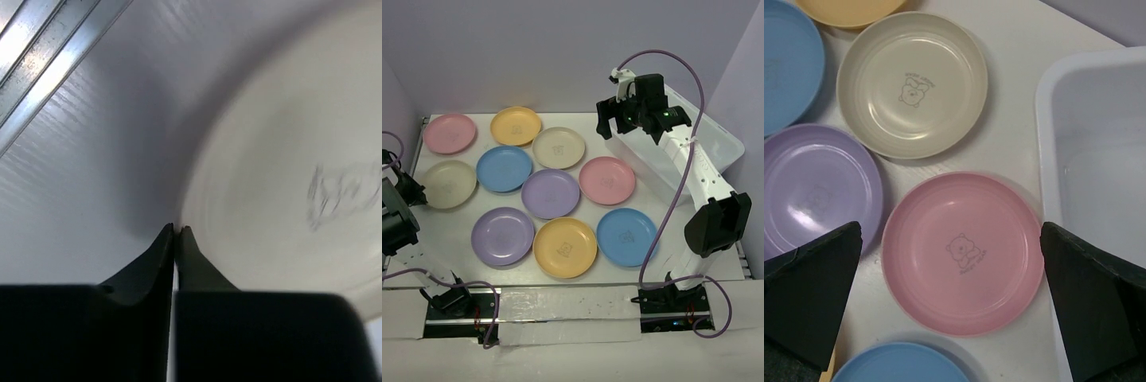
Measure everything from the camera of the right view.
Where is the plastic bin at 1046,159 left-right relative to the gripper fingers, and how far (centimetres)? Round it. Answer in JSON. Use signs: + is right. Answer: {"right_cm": 8}
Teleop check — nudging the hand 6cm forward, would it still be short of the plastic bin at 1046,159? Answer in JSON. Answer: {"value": true}
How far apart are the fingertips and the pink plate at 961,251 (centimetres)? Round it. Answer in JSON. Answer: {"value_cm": 26}
